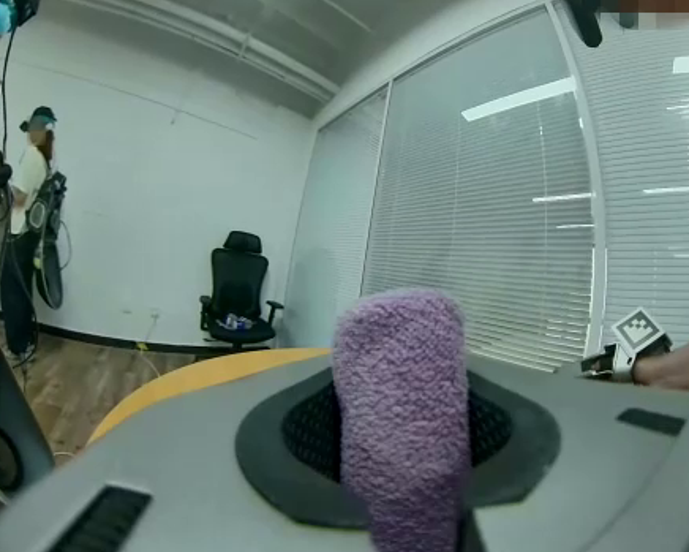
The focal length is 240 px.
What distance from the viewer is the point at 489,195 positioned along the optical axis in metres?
0.79

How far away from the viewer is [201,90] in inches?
73.63

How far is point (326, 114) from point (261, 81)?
36.15 inches

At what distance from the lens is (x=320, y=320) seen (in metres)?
1.76

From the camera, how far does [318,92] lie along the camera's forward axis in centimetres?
209.2

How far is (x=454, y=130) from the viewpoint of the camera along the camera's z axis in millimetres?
932

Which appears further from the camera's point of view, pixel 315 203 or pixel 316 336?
pixel 315 203

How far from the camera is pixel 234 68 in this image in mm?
1983

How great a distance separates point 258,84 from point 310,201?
157.7cm

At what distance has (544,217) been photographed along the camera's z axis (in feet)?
2.03

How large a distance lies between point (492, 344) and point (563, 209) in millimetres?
539

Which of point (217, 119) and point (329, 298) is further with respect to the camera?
point (217, 119)

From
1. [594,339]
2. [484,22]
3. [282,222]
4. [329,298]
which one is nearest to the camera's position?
[594,339]

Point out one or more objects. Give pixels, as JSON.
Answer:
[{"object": "cloth", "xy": [400, 431]}]

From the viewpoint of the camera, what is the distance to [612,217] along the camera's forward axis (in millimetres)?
434

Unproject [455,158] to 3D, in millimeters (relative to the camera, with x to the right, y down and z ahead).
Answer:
(503, -532, 926)

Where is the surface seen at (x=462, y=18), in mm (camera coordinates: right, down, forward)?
(658, -1572, 827)

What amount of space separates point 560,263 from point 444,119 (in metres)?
0.90
